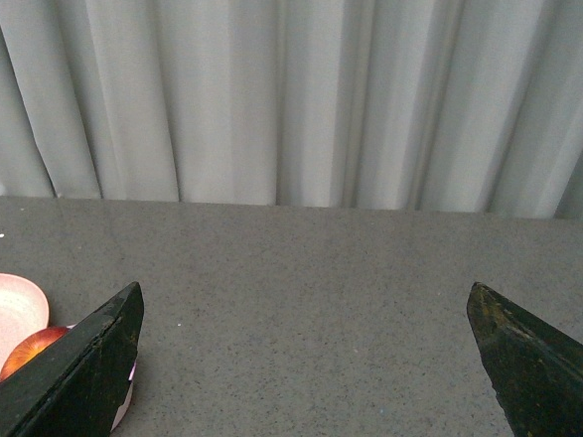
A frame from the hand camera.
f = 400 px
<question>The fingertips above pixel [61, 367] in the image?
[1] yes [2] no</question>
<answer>1</answer>
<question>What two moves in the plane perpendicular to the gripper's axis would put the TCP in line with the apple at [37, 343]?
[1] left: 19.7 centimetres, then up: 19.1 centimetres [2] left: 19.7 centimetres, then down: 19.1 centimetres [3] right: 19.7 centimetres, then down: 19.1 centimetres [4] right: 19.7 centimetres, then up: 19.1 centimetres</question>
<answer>2</answer>
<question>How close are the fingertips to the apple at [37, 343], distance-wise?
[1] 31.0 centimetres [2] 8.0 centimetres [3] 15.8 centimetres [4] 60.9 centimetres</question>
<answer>1</answer>
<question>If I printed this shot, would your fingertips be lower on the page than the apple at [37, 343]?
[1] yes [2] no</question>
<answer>2</answer>
